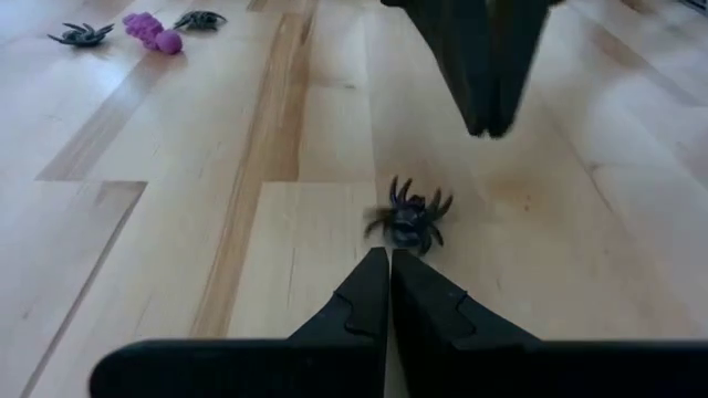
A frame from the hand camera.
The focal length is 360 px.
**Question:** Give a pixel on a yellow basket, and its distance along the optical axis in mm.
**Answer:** not in the image

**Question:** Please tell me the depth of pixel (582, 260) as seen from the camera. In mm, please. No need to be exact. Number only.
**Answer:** 117

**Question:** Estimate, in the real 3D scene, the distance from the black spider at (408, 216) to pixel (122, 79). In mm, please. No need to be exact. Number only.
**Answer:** 172

